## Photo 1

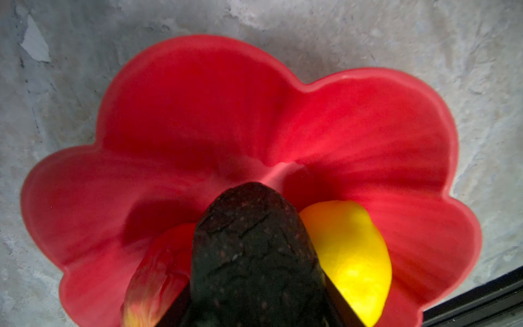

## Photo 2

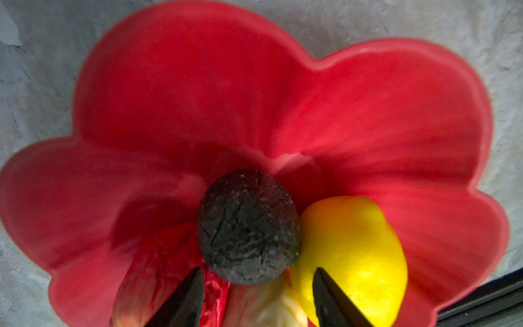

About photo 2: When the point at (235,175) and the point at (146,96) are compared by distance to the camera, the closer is the point at (146,96).
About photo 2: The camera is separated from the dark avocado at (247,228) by 0.085 meters.
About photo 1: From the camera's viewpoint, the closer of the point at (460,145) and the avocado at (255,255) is the avocado at (255,255).
